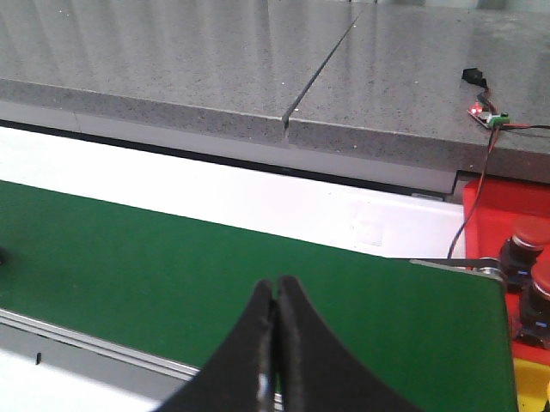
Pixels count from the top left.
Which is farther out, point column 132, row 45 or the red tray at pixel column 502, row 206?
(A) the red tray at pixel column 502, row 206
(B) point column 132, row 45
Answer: (B) point column 132, row 45
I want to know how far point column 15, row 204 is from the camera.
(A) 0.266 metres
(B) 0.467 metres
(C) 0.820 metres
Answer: (B) 0.467 metres
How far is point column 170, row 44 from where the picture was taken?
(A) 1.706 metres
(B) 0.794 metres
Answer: (B) 0.794 metres
